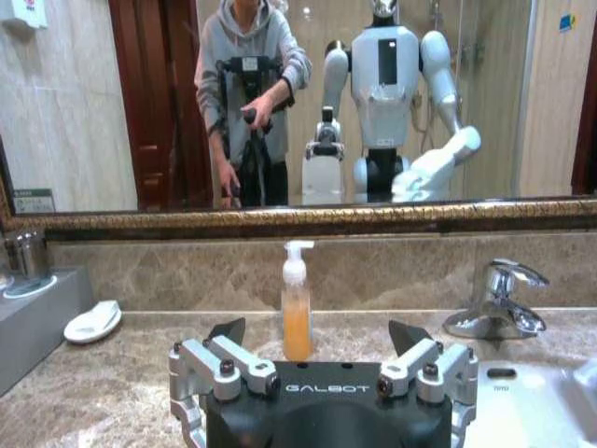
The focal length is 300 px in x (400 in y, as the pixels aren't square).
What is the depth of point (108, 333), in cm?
49.9
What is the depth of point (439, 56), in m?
1.00
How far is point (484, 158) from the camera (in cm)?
206.0
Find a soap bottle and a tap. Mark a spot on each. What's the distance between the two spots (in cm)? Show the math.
Soap bottle: at (295, 293), depth ≈ 42.8 cm
Tap: at (494, 316), depth ≈ 41.9 cm
Offset across the image ≈ 28.0 cm
Depth offset = 42.8 − 41.9 = 0.9 cm
Straight-line distance = √(offset across the image² + depth offset²) = √(28.0² + 0.9²) = 28.0 cm
